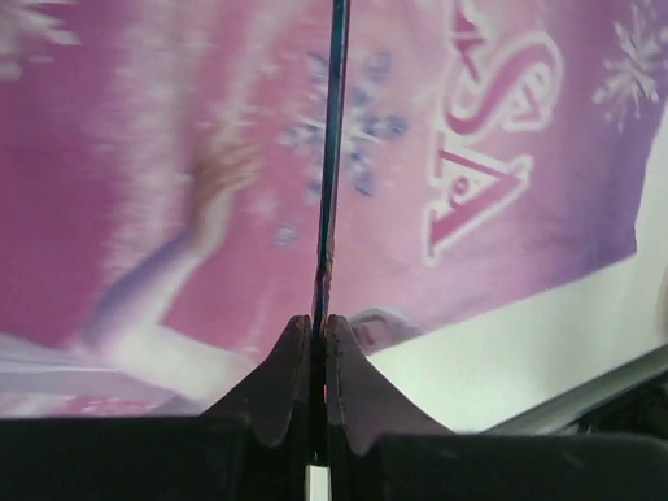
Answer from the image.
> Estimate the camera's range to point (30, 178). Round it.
16 cm
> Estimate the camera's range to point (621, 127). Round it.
33 cm
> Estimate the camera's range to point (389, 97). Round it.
23 cm
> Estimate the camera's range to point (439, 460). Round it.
3 cm
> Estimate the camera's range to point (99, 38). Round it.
16 cm
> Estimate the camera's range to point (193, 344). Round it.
22 cm
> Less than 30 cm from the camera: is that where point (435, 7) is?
yes
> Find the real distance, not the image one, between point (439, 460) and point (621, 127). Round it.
36 cm
